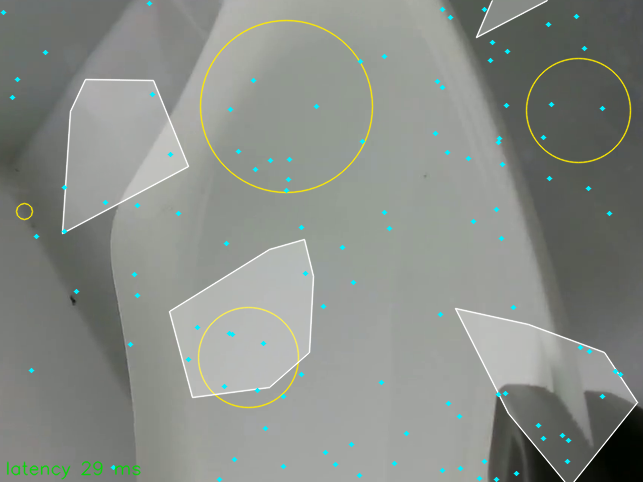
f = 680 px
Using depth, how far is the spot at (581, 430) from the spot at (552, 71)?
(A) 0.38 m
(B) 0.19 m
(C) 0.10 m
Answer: (B)
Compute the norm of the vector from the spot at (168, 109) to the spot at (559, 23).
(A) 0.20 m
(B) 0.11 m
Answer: (A)
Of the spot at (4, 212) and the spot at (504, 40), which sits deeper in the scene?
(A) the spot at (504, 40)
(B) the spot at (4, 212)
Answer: (B)
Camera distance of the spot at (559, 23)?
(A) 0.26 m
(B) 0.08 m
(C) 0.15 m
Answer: (A)
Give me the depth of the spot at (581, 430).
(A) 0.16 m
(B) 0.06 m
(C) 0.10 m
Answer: (C)
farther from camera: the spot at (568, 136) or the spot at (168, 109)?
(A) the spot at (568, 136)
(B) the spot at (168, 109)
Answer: (B)
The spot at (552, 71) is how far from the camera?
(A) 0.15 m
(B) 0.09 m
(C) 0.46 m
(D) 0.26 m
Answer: (D)
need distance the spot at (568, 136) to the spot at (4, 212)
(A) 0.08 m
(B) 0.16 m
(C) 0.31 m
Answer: (C)
